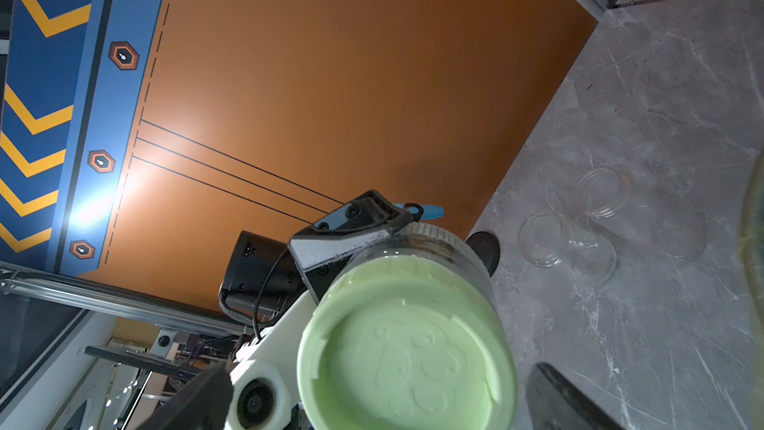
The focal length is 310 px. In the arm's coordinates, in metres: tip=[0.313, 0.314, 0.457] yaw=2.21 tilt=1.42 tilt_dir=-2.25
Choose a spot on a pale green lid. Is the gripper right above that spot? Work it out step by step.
Pale green lid: pixel (407, 370)
Spot straight below the gripper: (463, 401)
Offset right in the image ≈ -0.008 m
Offset up in the image ≈ 0.009 m
Image right, in the arm's axes = (cos(yaw), sin(yaw)) = (cos(2.21), sin(2.21)) = (-0.597, 0.803)
Image up, in the arm's axes = (-sin(yaw), cos(yaw)) = (-0.803, -0.597)
Move = offset right × image right + offset up × image up = -0.008 × (-0.597, 0.803) + 0.009 × (-0.803, -0.597) = (-0.002, -0.012) m
Target = tip + move = (0.313, 0.314) + (-0.002, -0.012) = (0.311, 0.302) m
Distance to move = √((-0.002)² + (-0.012)²) = 0.012 m
Lined up (within 0.02 m)? 0.012 < 0.02, so yes
